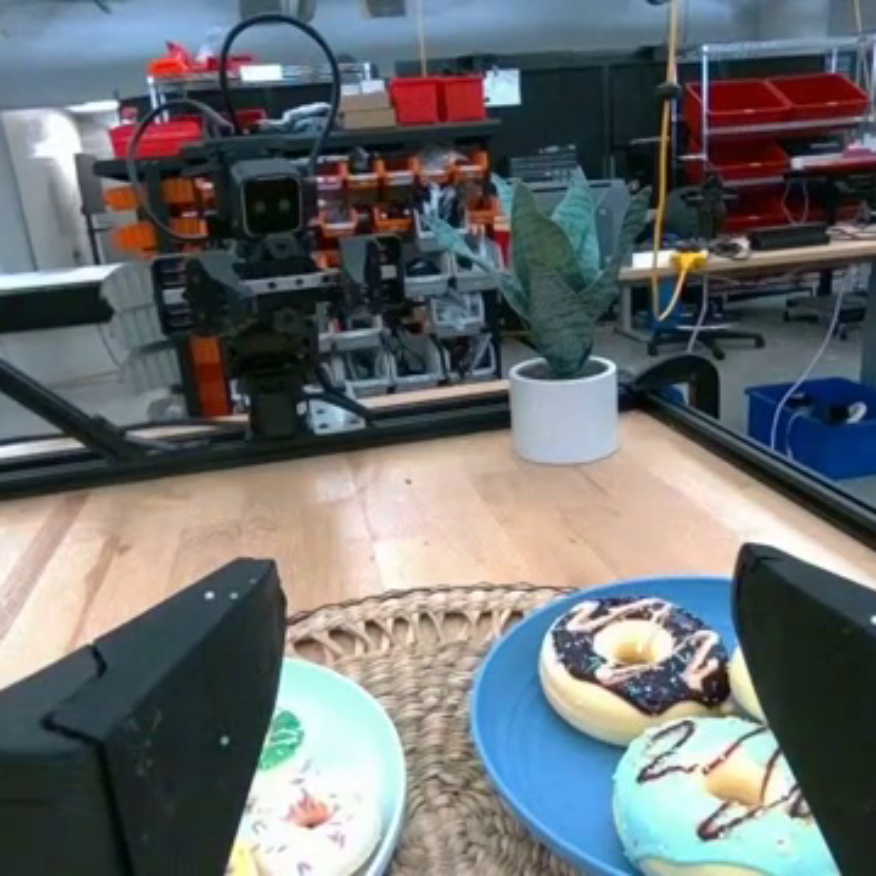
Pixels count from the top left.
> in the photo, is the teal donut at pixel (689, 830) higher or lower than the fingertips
lower
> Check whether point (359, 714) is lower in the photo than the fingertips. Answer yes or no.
yes
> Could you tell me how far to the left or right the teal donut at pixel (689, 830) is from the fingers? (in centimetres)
6.8 right
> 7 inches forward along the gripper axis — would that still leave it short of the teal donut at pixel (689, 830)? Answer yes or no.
no
